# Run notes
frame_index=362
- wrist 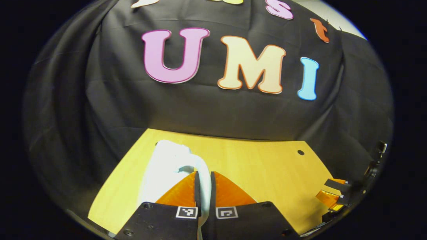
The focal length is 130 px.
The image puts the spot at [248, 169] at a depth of 50.4 centimetres.
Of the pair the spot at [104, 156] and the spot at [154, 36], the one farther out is the spot at [104, 156].
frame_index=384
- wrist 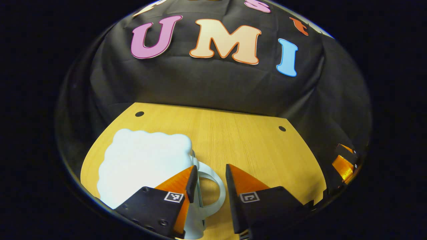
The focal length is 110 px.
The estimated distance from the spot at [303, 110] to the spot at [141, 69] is 104.8 centimetres.
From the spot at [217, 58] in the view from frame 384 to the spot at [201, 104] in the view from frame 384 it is 30.4 centimetres.
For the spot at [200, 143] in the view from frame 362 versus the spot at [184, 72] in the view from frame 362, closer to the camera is the spot at [184, 72] in the view from frame 362.
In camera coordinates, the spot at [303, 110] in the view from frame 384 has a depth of 54.2 centimetres.
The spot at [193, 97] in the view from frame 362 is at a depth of 59.4 centimetres.
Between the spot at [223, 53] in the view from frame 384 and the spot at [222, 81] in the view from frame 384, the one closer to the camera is the spot at [223, 53] in the view from frame 384.
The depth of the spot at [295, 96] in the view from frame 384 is 55.3 centimetres.
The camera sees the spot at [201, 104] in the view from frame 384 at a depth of 61.6 centimetres.
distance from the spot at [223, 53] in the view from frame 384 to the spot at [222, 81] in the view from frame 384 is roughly 16.3 centimetres
